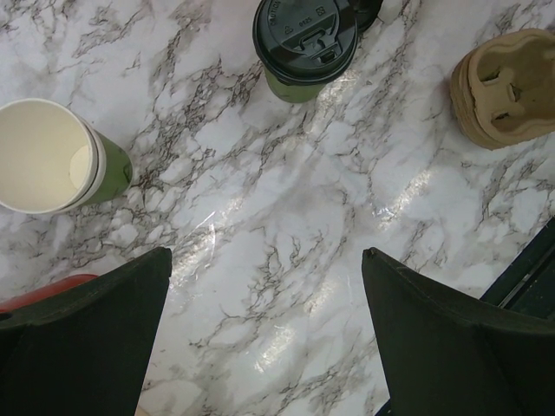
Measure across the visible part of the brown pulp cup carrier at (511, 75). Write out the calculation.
Physical size ≈ 10.7 cm
Endpoints: (511, 34), (511, 144)
Size in the image = 144 - 34 = 110 px
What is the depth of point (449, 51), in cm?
40.1
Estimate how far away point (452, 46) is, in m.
0.401
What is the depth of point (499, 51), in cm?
33.4
